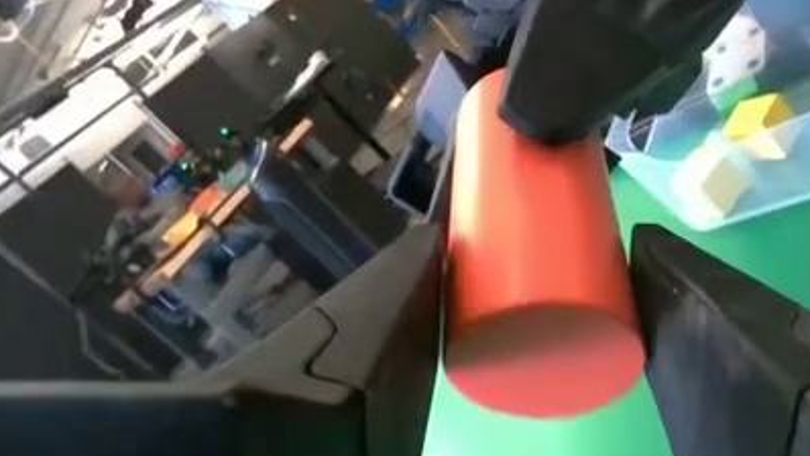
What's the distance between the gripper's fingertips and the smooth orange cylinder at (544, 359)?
1.9 cm
